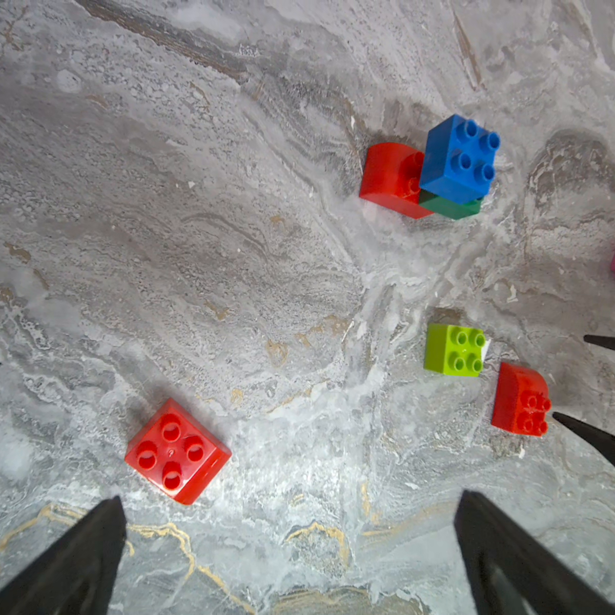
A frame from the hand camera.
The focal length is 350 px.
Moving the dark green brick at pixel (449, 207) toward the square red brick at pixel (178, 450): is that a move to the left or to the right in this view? Left
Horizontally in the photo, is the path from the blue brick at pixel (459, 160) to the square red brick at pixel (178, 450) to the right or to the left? Left
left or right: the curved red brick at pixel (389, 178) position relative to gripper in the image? Right
